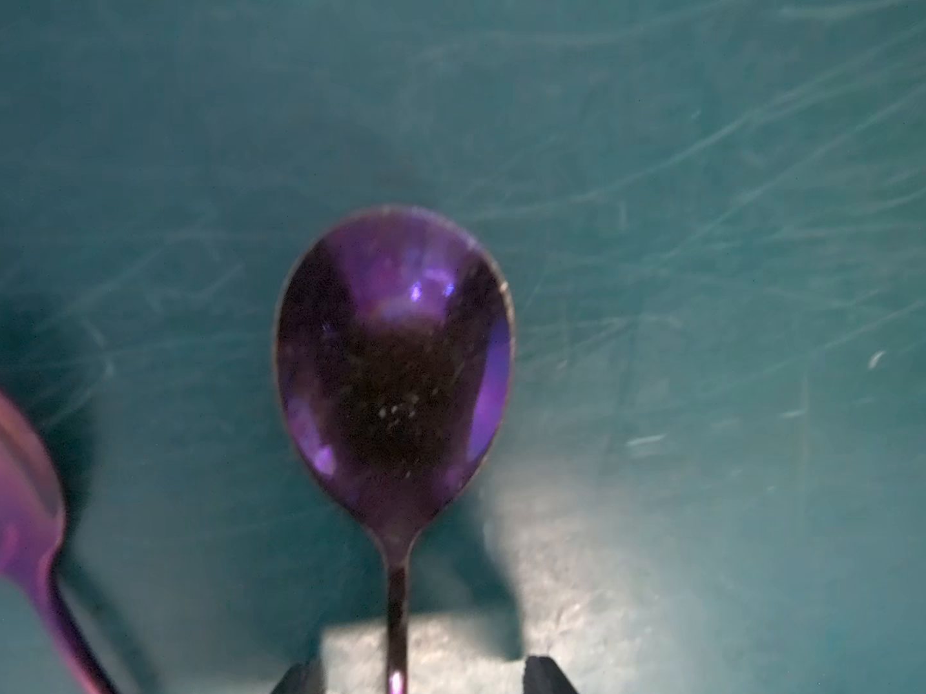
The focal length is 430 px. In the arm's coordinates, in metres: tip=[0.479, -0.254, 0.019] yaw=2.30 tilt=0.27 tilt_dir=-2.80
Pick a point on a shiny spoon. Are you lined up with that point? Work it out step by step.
Shiny spoon: pixel (396, 313)
Going straight down, the gripper lands at: (426, 631)
Gap right in the picture ≈ -0.006 m
Gap up in the picture ≈ 0.067 m
Picture right, in the arm's axes = (cos(yaw), sin(yaw)) = (cos(2.30), sin(2.30)) = (-0.666, 0.746)
Picture up, in the arm's axes = (-sin(yaw), cos(yaw)) = (-0.746, -0.666)
Move = gap right × picture right + gap up × picture up = -0.006 × (-0.666, 0.746) + 0.067 × (-0.746, -0.666) = (-0.046, -0.049) m
New position = tip + move = (0.479, -0.254) + (-0.046, -0.049) = (0.433, -0.303) m
Distance to move = √((-0.046)² + (-0.049)²) = 0.067 m
Lined up (within 0.02 m)? 0.067 ≥ 0.02, so no
